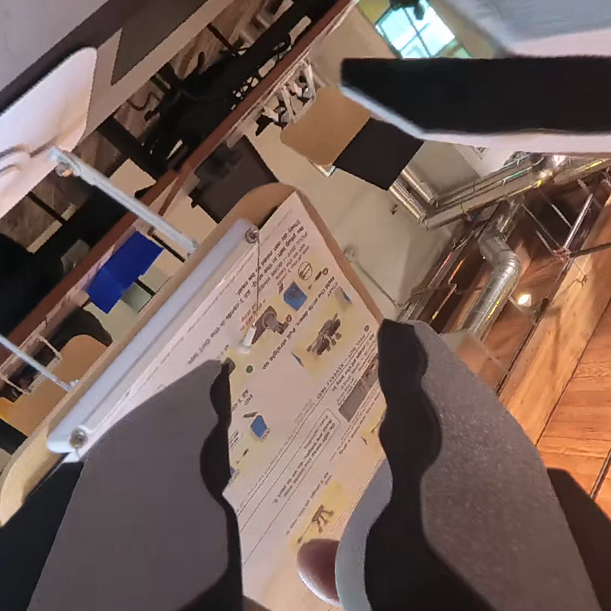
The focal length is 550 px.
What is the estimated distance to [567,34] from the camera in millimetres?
72

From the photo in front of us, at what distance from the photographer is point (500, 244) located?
457.9 centimetres

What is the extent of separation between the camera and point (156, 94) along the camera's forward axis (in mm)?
2899

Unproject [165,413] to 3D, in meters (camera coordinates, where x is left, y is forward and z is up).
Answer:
(0.026, 0.103, -0.021)

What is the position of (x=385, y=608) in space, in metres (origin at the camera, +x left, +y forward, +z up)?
(-0.012, 0.075, -0.044)

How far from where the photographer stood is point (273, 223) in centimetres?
45.2

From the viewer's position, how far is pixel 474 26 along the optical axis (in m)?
0.075

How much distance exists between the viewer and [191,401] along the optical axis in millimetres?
107

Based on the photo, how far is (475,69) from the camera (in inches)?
4.78

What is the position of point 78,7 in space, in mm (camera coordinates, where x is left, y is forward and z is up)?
(130, 337, 168)

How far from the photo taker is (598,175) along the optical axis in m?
4.627

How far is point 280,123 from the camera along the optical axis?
241.9 cm
